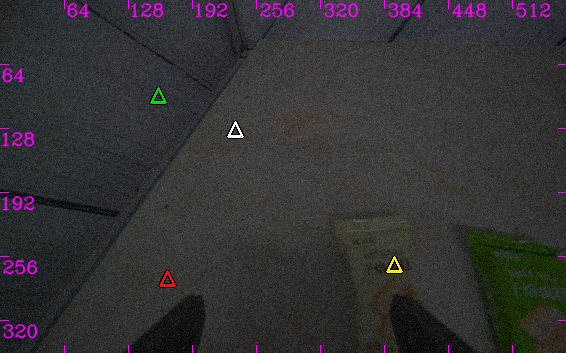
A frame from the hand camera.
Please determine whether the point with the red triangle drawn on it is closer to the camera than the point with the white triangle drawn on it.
yep

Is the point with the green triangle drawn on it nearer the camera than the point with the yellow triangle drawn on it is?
nope

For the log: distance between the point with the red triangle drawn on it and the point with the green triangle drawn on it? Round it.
They're about 25 centimeters apart.

